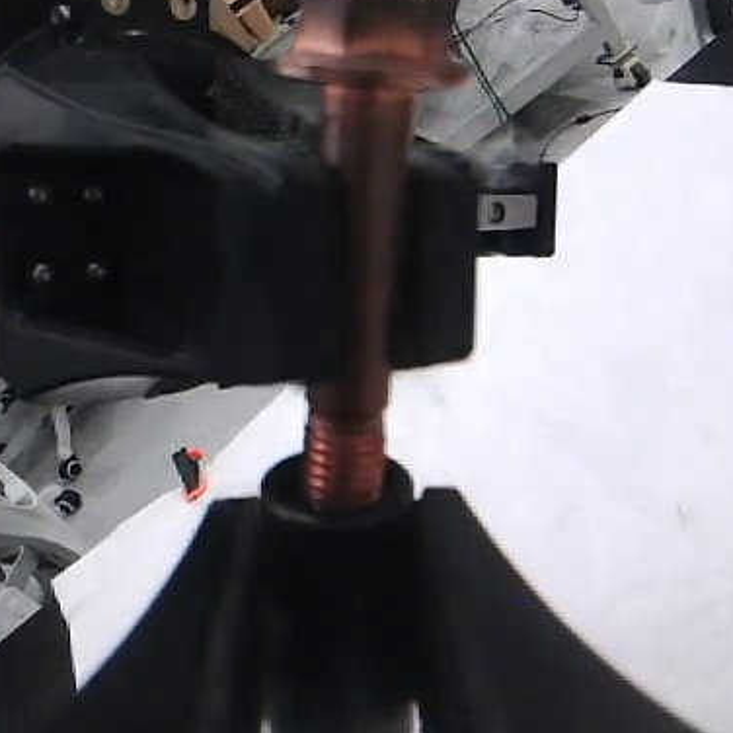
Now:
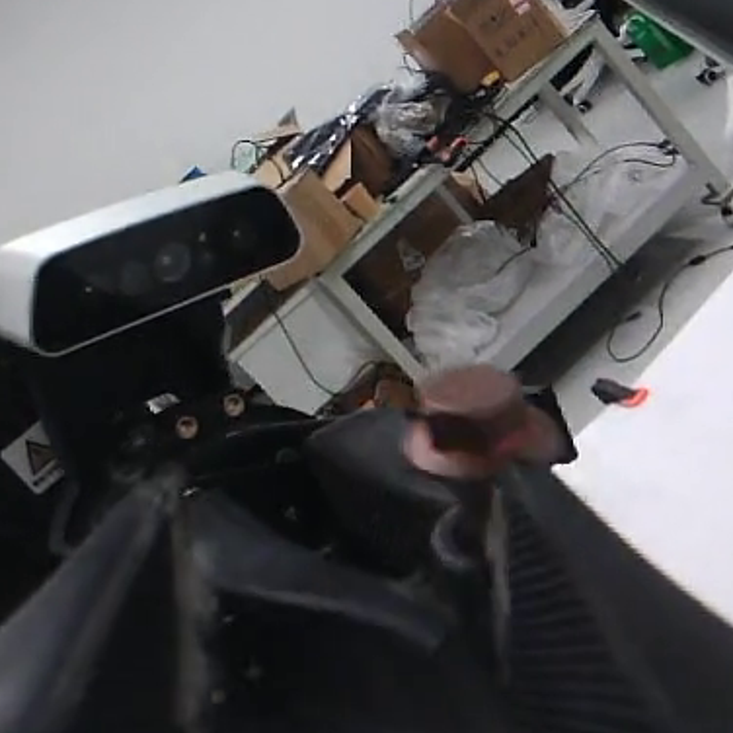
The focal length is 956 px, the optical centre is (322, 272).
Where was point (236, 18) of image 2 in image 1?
out of view
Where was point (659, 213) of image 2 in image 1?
[554, 68]
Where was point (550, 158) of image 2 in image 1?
[457, 0]
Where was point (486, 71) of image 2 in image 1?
out of view
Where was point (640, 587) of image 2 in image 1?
on the gripper
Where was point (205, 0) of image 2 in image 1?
out of view
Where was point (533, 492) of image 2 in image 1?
on the gripper
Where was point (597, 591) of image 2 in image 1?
on the gripper
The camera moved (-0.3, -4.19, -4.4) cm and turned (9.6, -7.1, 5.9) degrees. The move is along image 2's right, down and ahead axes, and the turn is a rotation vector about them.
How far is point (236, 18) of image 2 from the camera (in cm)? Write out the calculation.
Same point in image 1: out of view, so can't triangulate
Estimated depth ≈ 438.3 cm
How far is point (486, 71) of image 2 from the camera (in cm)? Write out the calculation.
Same point in image 1: out of view, so can't triangulate
Estimated depth ≈ 299.8 cm
